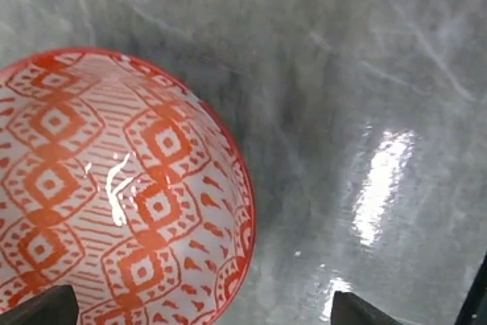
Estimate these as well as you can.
tool tip to the red-patterned bowl at pixel (99, 198) along axis: 8.3 centimeters
the red-patterned bowl at pixel (99, 198) lateral side: left
